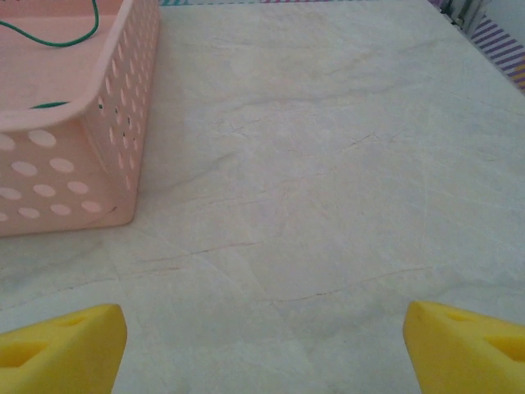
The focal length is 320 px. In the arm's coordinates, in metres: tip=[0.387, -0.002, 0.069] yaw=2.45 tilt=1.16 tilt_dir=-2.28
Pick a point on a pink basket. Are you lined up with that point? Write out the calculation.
Pink basket: pixel (71, 155)
Going straight down, the gripper lands at: (260, 367)
Gap right in the picture: about -0.075 m
Gap up in the picture: about 0.060 m
Picture right, in the arm's axes = (cos(yaw), sin(yaw)) = (cos(2.45), sin(2.45)) = (-0.770, 0.638)
Picture up, in the arm's axes = (-sin(yaw), cos(yaw)) = (-0.638, -0.770)
Move = gap right * picture right + gap up * picture up = -0.075 * (-0.770, 0.638) + 0.060 * (-0.638, -0.770) = (0.019, -0.094) m
Goal = tip + move = (0.387, -0.002) + (0.019, -0.094) = (0.406, -0.096) m
Distance to move = sqrt(0.019^2 + (-0.094)^2) = 0.096 m
Lined up (within 0.02 m)? 0.096 >= 0.02, so no
